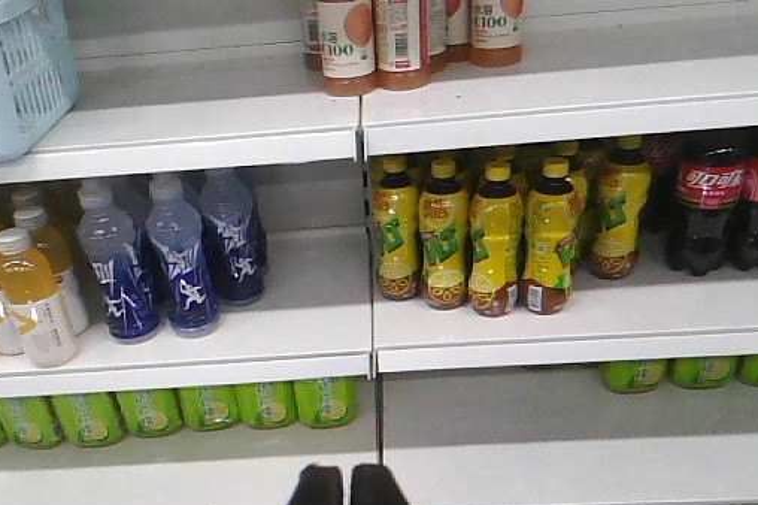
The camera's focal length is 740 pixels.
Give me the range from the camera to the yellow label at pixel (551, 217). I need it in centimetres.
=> Approximately 92.1 centimetres.
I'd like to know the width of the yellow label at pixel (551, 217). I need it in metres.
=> That'd be about 0.057 metres.
